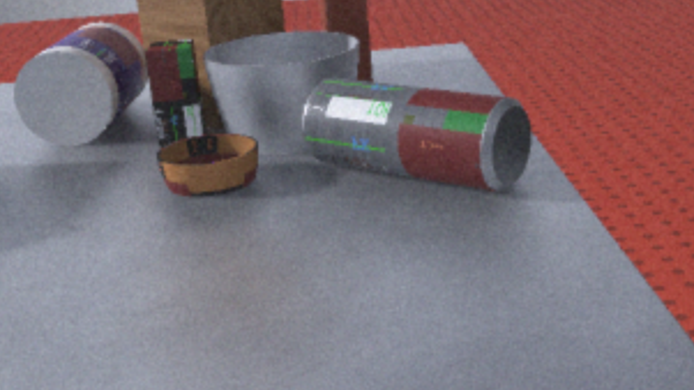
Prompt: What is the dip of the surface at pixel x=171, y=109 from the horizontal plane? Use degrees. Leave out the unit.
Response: 90

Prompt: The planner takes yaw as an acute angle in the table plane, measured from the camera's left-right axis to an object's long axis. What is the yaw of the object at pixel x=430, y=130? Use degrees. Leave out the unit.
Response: 38

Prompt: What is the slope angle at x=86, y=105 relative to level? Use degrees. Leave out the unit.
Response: 90

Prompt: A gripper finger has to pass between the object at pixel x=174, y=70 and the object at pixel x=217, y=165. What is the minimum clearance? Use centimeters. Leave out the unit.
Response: 3.7

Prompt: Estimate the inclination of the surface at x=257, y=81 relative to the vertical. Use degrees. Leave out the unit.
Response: 7

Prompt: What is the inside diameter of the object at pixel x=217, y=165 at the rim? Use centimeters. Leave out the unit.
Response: 5.7

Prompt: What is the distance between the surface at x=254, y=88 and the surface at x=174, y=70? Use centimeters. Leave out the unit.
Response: 6.3

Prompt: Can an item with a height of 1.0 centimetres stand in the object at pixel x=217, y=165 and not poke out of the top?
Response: Yes

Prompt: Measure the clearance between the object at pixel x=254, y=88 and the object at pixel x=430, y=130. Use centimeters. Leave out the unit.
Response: 0.9

